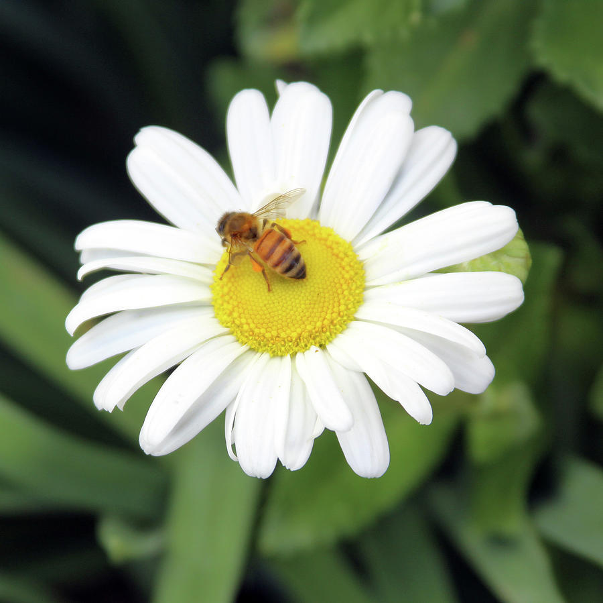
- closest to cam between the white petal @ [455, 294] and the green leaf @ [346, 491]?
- the white petal
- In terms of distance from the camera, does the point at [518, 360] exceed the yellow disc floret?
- yes
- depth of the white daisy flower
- about 141 millimetres
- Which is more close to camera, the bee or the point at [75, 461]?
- the bee
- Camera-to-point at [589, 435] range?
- about 197 millimetres
